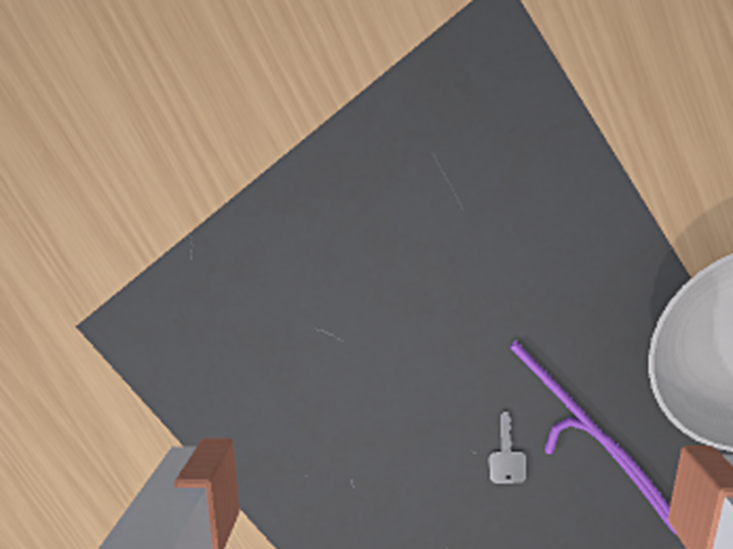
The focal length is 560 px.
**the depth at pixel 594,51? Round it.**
0.33 m

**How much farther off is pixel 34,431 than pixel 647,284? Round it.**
0.09 m

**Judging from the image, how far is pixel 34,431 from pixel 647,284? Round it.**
0.47 m

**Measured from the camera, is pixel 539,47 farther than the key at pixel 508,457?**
no

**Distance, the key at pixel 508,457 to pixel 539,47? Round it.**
0.27 m

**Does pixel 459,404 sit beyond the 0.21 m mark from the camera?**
yes

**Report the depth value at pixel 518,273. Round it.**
0.37 m

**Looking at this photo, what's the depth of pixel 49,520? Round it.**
0.47 m

